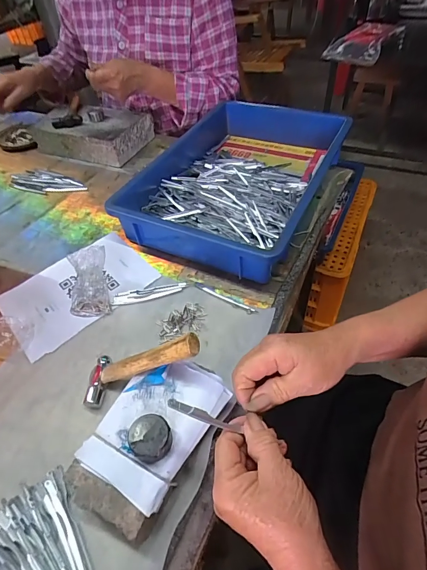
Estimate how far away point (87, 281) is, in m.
0.472
